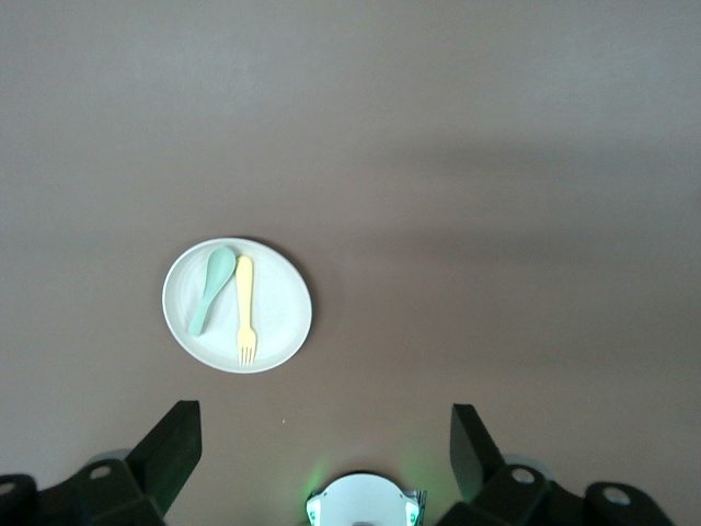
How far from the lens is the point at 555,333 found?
597mm

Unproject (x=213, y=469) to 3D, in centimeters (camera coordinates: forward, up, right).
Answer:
(69.0, -33.0, -23.1)

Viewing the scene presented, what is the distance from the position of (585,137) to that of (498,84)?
4.89 inches

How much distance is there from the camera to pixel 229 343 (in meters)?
0.60

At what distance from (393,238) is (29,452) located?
2.222 feet

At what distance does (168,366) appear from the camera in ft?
2.04

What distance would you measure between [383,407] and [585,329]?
0.31m

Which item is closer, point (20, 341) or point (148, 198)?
point (148, 198)

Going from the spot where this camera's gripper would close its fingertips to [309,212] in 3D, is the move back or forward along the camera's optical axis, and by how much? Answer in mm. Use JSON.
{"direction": "forward", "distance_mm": 373}

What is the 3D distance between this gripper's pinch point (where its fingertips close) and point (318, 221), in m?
0.40

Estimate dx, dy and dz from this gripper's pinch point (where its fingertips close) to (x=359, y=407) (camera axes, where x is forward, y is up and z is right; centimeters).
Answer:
(47.9, -14.9, 1.9)

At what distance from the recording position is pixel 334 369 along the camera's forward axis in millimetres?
621

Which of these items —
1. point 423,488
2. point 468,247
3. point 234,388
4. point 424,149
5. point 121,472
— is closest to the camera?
point 121,472

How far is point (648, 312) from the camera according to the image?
584mm

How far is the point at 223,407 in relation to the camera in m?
0.65

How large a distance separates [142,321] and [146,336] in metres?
0.03

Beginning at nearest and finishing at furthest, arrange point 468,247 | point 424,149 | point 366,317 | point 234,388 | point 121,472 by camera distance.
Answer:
1. point 121,472
2. point 424,149
3. point 468,247
4. point 366,317
5. point 234,388

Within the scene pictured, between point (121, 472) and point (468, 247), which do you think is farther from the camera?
point (468, 247)

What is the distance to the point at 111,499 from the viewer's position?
0.317ft

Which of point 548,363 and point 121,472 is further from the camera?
point 548,363

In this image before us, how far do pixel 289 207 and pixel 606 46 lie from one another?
405mm

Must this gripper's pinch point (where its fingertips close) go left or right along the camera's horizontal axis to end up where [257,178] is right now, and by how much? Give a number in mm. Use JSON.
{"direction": "left", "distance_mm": 108}

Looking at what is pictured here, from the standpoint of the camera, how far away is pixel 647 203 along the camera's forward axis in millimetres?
530

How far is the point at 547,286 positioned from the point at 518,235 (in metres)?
0.09

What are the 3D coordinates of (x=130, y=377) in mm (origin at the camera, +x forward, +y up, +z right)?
(628, -163, -332)

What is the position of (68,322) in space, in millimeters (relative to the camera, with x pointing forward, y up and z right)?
(595, -78, -404)

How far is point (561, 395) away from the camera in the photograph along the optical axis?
0.63 meters
